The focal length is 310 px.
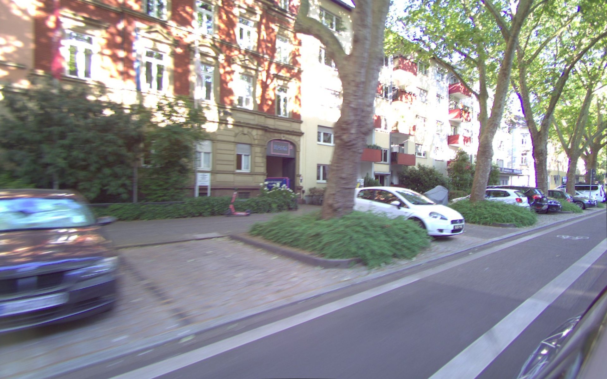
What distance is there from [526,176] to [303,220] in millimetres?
65648

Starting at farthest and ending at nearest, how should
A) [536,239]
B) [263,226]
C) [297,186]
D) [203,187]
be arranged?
[297,186]
[203,187]
[536,239]
[263,226]

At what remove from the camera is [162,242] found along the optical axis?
794 cm

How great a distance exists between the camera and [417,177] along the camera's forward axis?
86.8ft

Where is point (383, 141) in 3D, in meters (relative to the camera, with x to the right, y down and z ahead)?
(7.36, -3.77, 27.66)

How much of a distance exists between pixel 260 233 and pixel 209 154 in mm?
10160

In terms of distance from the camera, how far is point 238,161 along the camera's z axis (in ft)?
71.2

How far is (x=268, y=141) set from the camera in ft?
65.5

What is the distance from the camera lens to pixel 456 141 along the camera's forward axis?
115ft

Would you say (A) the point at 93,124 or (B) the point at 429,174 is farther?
(B) the point at 429,174

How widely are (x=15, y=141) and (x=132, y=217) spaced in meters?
4.47

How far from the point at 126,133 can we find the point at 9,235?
820cm

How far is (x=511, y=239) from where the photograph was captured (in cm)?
927

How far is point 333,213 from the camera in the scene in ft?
26.0

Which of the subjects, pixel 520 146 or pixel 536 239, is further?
pixel 520 146

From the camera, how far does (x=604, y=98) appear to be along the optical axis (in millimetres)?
36087

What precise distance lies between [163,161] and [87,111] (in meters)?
3.01

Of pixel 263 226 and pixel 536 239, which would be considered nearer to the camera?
pixel 263 226

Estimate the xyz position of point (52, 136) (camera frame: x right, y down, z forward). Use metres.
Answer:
(-8.07, -1.54, 10.27)

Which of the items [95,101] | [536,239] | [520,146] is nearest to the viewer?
[536,239]

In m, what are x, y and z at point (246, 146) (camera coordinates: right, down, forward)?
(-3.16, -2.25, 18.65)

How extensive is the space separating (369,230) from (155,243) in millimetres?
5242

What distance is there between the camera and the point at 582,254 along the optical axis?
280 inches
